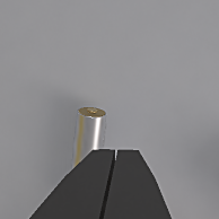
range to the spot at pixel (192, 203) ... 22.6 cm
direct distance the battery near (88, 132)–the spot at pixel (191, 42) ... 6.5 cm
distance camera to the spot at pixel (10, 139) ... 22.2 cm
